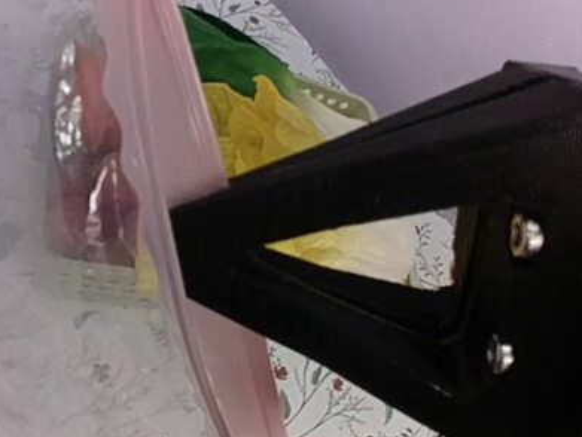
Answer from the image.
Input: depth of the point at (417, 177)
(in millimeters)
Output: 73
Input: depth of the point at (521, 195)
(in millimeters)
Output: 65
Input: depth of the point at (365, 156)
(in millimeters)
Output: 77
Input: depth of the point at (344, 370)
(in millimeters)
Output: 91
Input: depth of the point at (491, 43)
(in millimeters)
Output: 550
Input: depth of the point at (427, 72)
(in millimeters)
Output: 614
